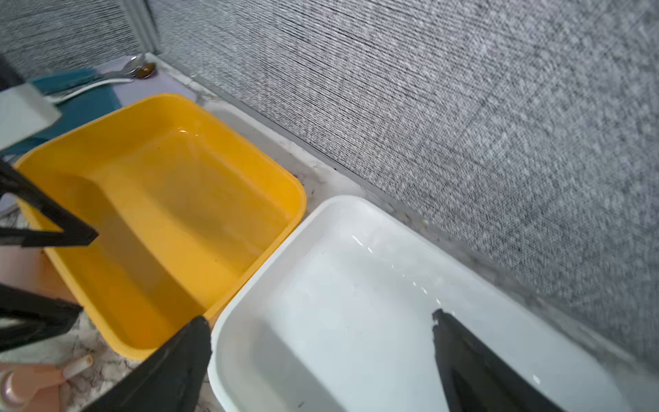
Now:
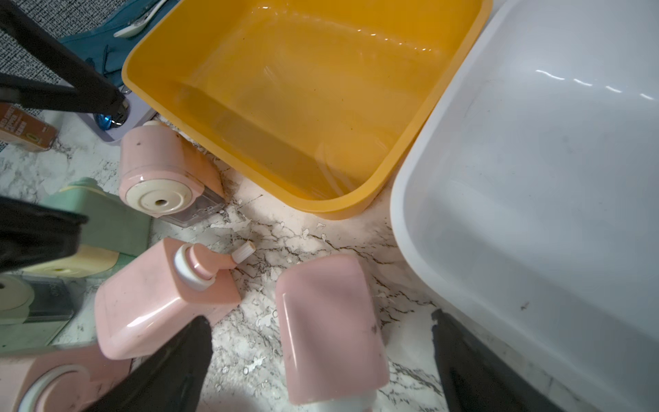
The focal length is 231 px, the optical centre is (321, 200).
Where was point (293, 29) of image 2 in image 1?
[200, 156]
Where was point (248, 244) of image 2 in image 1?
[86, 358]
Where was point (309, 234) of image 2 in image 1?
hidden
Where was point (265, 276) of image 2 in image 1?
[94, 390]
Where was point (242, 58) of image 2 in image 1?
[149, 166]
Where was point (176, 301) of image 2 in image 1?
out of view
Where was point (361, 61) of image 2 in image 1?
[241, 200]
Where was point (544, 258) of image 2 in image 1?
[309, 383]
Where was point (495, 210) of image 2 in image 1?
[291, 342]
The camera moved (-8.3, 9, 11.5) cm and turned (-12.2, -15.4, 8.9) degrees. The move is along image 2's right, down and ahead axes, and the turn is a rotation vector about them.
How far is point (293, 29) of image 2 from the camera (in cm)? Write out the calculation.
In image 1: (200, 156)
Lens distortion: small, but non-square pixels can throw off triangulation
Depth by eye ≈ 33.9 cm
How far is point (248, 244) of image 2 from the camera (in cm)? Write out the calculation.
In image 1: (86, 358)
Lens distortion: small, but non-square pixels can throw off triangulation
Depth by eye ≈ 21.7 cm
